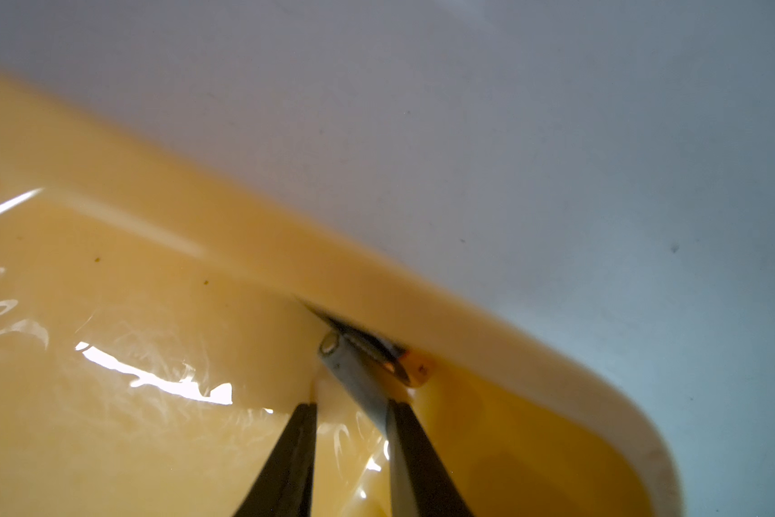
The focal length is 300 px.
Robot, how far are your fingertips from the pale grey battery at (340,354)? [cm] 2.0
